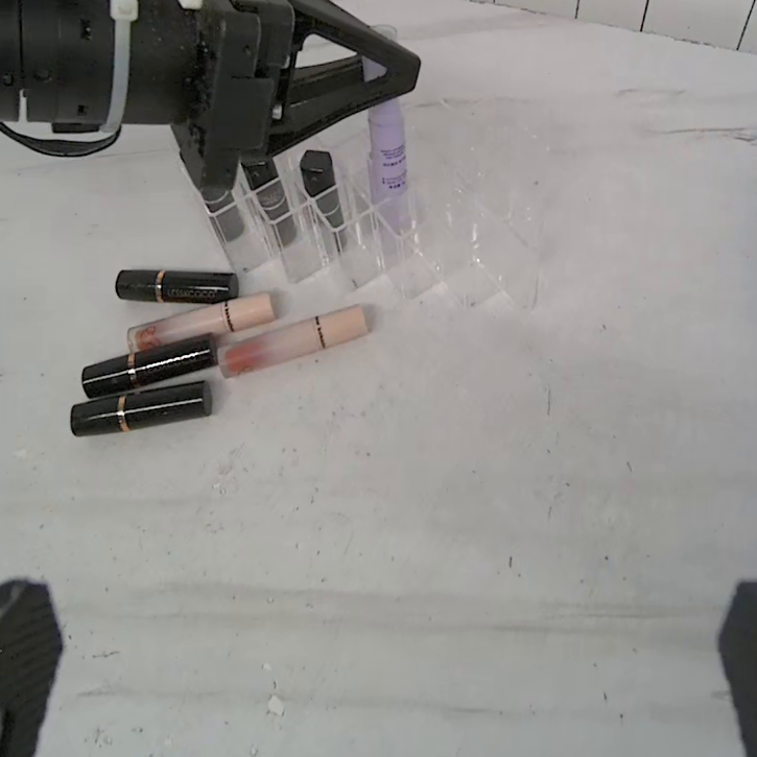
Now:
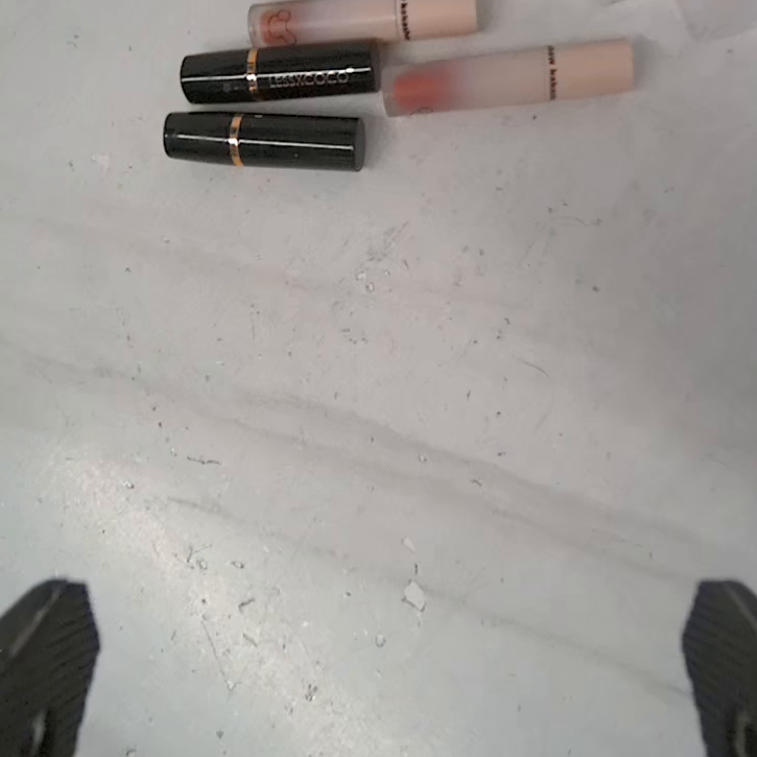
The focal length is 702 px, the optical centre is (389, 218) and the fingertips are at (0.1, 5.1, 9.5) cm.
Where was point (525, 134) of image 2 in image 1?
[312, 371]
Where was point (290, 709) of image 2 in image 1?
out of view
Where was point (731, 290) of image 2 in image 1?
[447, 434]
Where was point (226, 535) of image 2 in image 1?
[126, 709]
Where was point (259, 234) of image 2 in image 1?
[141, 476]
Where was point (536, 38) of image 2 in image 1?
[308, 315]
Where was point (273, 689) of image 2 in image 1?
out of view
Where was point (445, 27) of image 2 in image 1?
[254, 319]
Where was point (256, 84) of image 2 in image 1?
[135, 374]
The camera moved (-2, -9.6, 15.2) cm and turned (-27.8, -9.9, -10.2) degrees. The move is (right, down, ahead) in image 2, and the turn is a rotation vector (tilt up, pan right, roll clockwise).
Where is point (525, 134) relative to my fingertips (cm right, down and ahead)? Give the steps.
In image 1: (312, 371)
Lens distortion: small, but non-square pixels can throw off triangulation
Depth: about 27.2 cm
Right of the camera: about 5.3 cm
Down from the camera: about -3.0 cm
From the fingertips = (right, down, depth) - fingertips = (5.3, -3.0, 27.2) - (0.1, 5.1, 9.5) = (5.2, -8.1, 17.7) cm
Between the fingers? no
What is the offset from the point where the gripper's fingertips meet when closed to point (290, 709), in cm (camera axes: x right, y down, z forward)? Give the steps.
In image 1: out of view, so can't triangulate
Depth: about 24.5 cm
Right of the camera: about -3.4 cm
Down from the camera: about 16.0 cm
From the fingertips = (right, down, depth) - fingertips = (-3.4, 16.0, 24.5) - (0.1, 5.1, 9.5) = (-3.5, 10.9, 15.0) cm
Between the fingers? no
